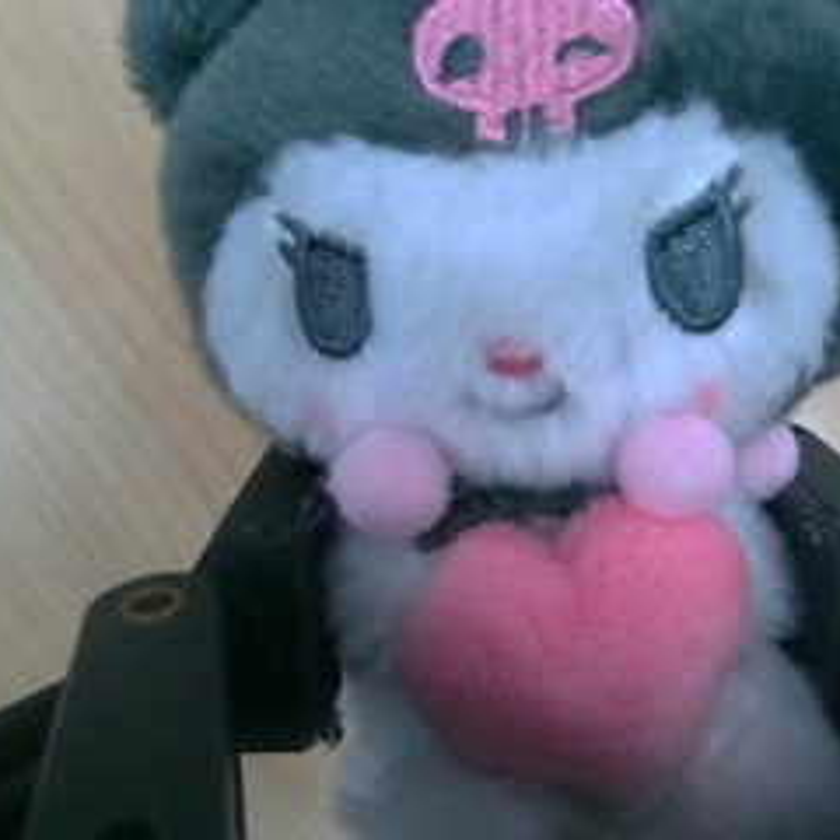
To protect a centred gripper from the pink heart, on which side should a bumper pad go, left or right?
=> right
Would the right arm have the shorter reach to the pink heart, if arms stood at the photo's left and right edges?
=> yes
